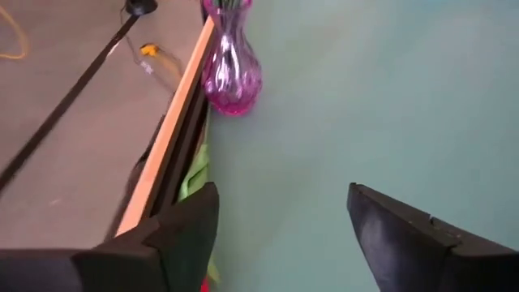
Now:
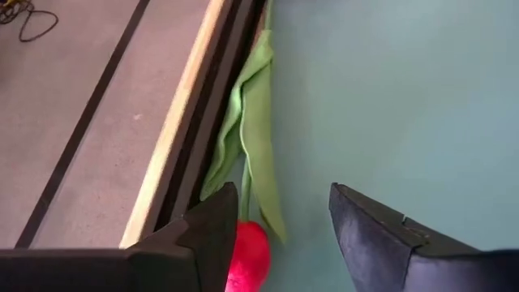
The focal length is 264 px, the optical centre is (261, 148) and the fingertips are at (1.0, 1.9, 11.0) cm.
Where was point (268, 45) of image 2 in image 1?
[205, 153]
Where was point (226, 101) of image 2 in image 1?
[177, 194]
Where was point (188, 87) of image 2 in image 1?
[152, 182]
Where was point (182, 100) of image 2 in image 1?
[148, 191]
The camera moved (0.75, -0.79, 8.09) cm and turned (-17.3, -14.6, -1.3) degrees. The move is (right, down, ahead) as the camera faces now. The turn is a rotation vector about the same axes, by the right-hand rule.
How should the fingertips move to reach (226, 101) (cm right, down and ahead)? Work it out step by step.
Same point in image 1: (177, 194)
Lens distortion: small
Corrected for the turn = (177, 194) rotated by (17.3, 14.6, 1.3) degrees = (248, 112)
Parallax in x = 248 - 226 = 22 px
Pixels from centre = 248 - 261 = -13 px
Depth = (focal length * move right - pixels from centre * move ahead) / parallax = (264 * 0.75 - (-13) * 8.09) / 22 = (198 - (-105.17)) / 22 = 303.17 / 22 = 13.8 cm
Right of the camera = (x - centre x) * depth / focal length = (226 - 261) * 13.8 / 264 = -1.8 cm
Down from the camera = (y - centre y) * depth / focal length = (101 - 148) * 13.8 / 264 = -2.5 cm
From the fingertips = (right, down, depth) - fingertips = (-1.8, -2.5, 13.8) - (1.0, 1.9, 11.0) = (-2.8, -4.4, 2.8) cm
Would the fingertips close on that exact spot? no
